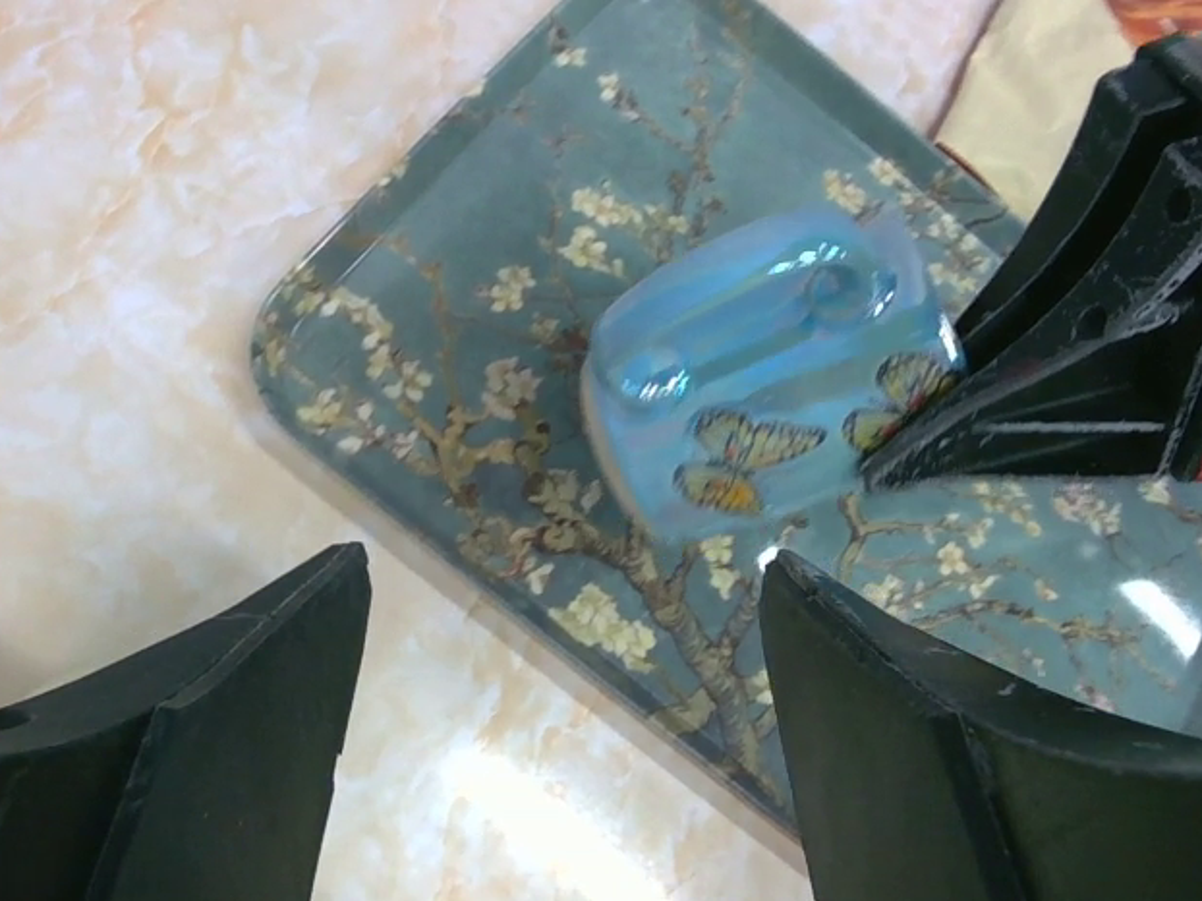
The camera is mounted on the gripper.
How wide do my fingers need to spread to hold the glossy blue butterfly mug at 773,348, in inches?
approximately 4.2 in
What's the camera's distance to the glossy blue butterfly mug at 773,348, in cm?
approximately 24.2 cm
